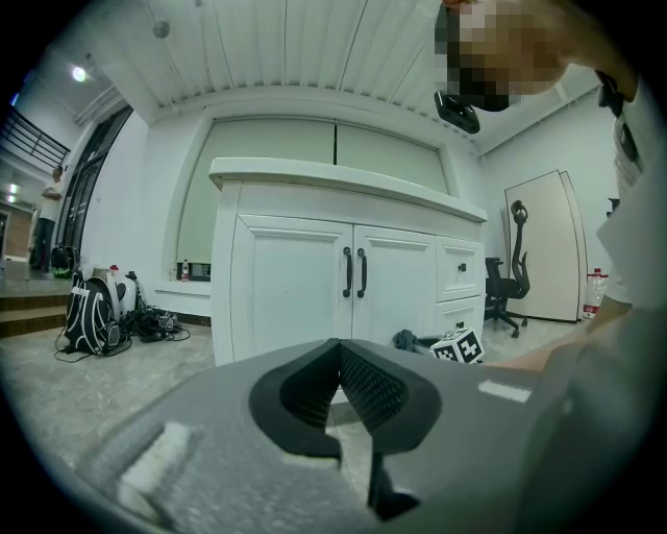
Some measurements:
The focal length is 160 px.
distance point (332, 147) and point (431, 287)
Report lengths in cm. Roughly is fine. 190
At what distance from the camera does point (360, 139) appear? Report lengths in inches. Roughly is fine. 67
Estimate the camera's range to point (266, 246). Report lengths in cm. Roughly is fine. 34
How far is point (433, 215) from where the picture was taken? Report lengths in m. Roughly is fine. 0.47
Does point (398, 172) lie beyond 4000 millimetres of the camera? No.
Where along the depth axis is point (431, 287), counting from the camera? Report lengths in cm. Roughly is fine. 45
